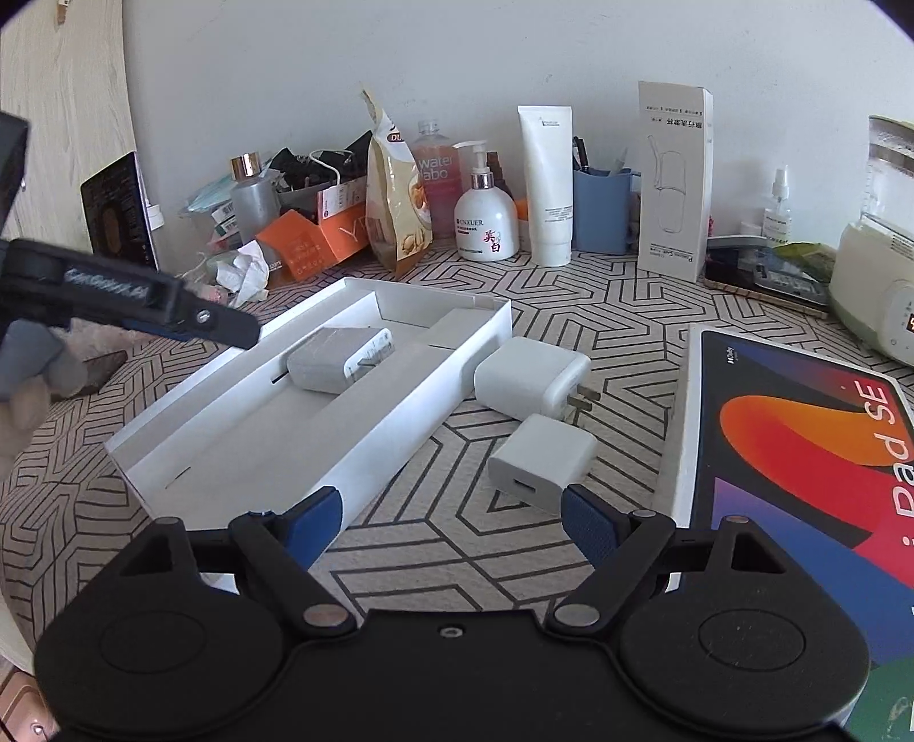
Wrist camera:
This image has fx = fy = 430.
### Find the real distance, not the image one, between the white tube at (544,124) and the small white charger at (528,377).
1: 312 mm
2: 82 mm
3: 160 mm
1

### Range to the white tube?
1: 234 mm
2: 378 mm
2

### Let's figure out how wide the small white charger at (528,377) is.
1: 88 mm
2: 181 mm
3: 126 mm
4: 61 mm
4

